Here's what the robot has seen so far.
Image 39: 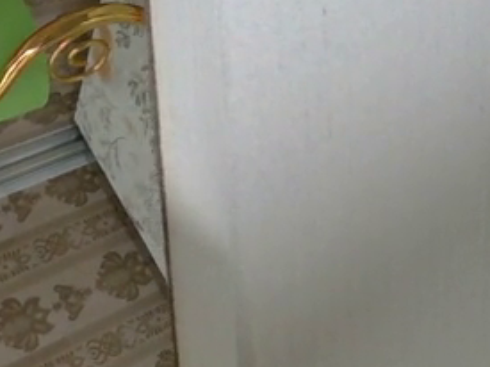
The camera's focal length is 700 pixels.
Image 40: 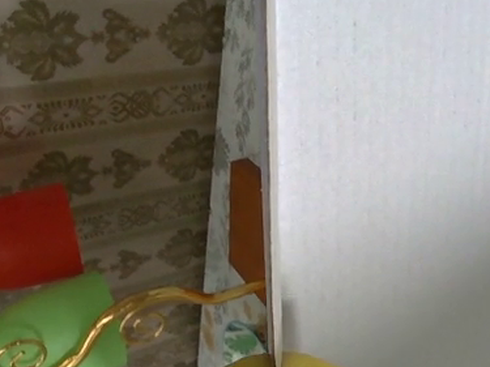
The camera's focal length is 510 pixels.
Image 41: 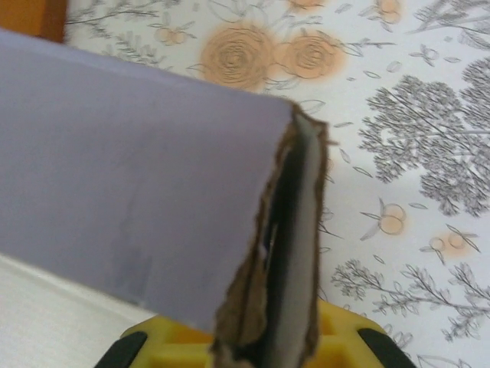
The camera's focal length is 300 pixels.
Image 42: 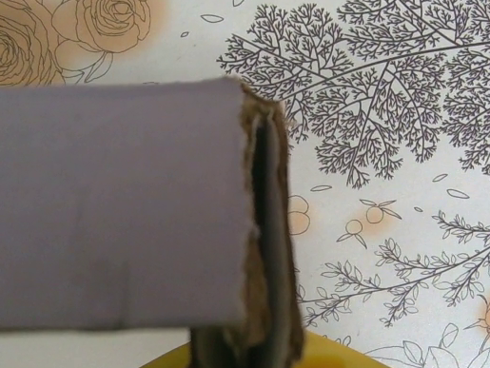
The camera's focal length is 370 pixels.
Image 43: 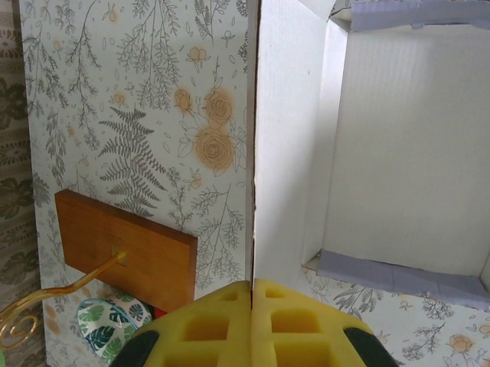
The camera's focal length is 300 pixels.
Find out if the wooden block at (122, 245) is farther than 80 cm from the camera nope
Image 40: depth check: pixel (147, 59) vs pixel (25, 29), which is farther pixel (147, 59)
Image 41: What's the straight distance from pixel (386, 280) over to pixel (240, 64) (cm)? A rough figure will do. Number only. 14
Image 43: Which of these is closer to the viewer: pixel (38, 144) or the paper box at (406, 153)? paper box at (406, 153)
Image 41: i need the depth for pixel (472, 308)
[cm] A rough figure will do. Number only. 14
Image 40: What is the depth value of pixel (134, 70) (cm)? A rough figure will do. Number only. 48
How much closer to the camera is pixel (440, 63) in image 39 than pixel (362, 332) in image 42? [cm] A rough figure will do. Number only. 4
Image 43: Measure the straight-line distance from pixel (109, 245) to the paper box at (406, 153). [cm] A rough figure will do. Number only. 36
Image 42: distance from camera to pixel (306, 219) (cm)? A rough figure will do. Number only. 14
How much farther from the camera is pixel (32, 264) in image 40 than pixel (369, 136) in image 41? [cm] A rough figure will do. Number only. 25
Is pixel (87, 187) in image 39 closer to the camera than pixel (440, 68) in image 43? nope
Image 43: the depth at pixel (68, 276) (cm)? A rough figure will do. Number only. 49
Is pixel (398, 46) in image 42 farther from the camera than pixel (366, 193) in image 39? yep
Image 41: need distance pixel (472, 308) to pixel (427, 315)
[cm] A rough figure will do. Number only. 2
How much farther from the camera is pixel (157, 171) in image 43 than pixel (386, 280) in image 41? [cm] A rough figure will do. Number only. 19
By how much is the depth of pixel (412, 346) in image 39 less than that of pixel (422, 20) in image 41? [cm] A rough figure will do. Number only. 5
